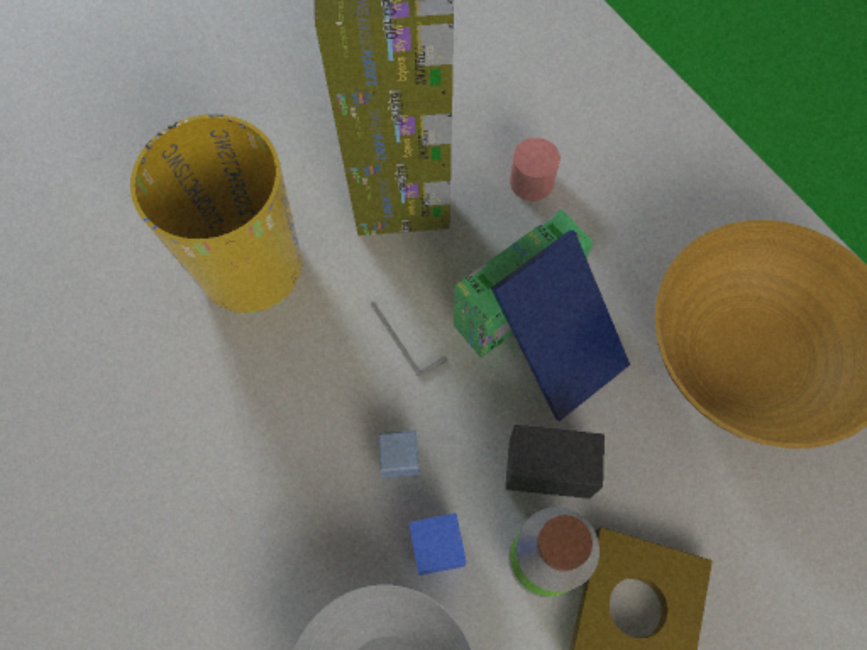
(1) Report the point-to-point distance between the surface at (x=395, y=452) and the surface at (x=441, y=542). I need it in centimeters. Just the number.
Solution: 6.8
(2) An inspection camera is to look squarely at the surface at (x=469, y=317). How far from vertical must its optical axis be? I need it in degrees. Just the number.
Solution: 89
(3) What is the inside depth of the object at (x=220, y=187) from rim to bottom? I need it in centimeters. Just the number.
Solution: 12.6
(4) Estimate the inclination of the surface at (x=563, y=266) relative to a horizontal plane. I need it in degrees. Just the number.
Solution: 47
